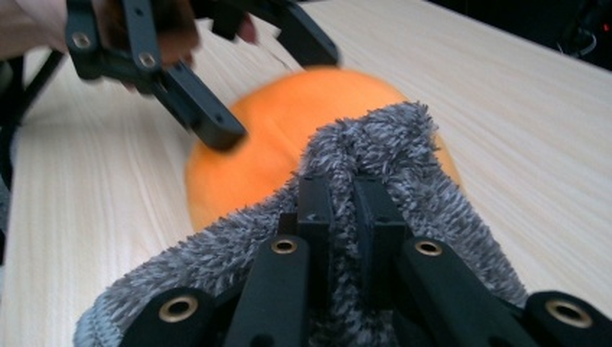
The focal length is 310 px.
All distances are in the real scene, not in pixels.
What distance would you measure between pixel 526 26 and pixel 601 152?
4.569 feet

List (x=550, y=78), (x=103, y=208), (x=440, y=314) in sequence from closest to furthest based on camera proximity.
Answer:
(x=440, y=314) → (x=103, y=208) → (x=550, y=78)

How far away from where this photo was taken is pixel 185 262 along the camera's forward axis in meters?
0.083

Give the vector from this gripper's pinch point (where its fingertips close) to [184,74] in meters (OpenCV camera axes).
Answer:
(-0.059, -0.047, 0.017)

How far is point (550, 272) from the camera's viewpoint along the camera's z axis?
0.614ft

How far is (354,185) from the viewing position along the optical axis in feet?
0.302

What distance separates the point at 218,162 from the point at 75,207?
0.151 m

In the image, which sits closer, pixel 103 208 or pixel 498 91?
pixel 103 208

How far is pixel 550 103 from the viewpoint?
32.4 centimetres

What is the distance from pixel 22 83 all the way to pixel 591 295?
19.33 inches

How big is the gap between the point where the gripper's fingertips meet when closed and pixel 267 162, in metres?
0.025

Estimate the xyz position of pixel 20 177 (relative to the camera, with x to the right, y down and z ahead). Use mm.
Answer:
(-212, 3, 232)

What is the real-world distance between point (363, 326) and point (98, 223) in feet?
0.645

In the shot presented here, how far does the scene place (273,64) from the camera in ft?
1.214

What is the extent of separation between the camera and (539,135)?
11.20 inches

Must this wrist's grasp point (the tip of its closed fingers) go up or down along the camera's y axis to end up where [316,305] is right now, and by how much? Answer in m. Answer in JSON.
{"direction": "down", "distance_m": 0.025}

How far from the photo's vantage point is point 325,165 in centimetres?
9.8

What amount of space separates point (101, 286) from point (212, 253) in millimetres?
133

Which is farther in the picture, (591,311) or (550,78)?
(550,78)

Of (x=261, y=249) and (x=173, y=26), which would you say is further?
(x=173, y=26)

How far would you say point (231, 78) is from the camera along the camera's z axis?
0.344 meters

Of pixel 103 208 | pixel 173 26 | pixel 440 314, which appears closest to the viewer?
pixel 440 314

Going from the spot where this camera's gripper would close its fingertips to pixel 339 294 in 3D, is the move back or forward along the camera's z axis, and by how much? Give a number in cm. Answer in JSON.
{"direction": "back", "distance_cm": 3.2}

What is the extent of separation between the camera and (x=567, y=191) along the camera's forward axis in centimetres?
23.5

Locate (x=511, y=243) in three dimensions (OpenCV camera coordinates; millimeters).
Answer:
(133, 45, 201)

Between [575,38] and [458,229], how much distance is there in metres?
1.886

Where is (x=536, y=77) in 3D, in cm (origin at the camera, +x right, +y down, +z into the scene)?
(27.0, -11.2, 36.4)
